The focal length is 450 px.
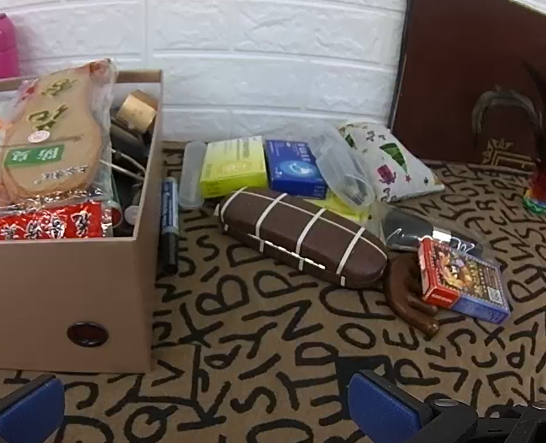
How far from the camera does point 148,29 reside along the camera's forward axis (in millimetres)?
501

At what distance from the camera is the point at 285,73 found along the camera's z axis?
55.4cm

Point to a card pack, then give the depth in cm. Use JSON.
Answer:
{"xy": [464, 282], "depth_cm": 36.6}

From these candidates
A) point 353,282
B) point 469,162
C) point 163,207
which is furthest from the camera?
point 469,162

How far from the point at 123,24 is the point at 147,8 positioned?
0.037m

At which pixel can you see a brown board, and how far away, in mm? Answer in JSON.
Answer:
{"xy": [516, 69], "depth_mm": 542}

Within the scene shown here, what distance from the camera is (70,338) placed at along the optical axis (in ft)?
0.836

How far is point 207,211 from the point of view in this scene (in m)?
0.446

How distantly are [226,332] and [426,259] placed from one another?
18.2 centimetres

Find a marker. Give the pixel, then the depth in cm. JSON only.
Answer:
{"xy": [169, 225], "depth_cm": 40.3}

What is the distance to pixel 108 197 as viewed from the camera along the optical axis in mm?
247

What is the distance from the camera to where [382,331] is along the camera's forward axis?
13.46 inches

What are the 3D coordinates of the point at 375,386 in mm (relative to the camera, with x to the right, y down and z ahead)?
(31, 46, 122)

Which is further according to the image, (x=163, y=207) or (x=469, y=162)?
(x=469, y=162)

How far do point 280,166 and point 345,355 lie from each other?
21.2 cm

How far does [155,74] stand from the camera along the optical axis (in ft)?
1.482

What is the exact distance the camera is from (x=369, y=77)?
56.6 centimetres

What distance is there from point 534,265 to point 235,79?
415 millimetres

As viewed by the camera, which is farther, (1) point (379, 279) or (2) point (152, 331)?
(1) point (379, 279)

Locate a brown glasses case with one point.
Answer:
[302, 237]

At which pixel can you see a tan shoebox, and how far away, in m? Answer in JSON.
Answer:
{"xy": [46, 282], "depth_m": 0.224}

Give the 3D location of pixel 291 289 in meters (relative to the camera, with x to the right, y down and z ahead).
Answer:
(0.016, 0.055, 0.369)

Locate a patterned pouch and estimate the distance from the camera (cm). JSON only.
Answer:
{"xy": [389, 159], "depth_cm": 48.6}
